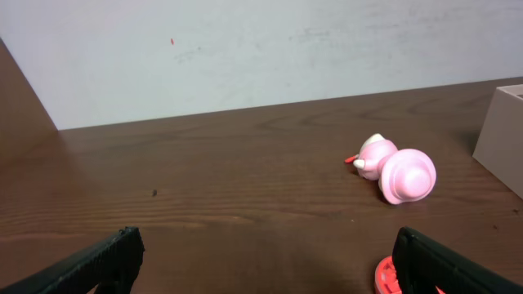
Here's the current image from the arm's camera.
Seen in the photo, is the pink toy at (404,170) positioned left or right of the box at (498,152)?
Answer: left
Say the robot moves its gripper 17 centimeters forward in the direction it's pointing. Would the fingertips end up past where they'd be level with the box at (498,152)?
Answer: nope
